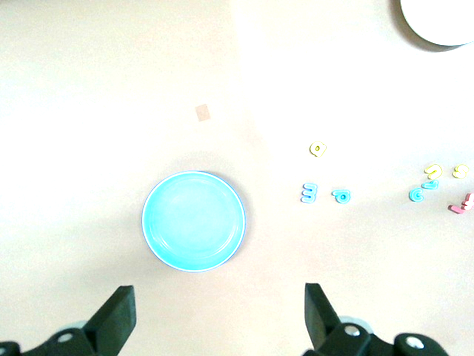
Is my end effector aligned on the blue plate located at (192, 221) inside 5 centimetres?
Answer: nope
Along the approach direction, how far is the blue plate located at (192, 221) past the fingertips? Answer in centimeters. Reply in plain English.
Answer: Still 40.7 centimetres.
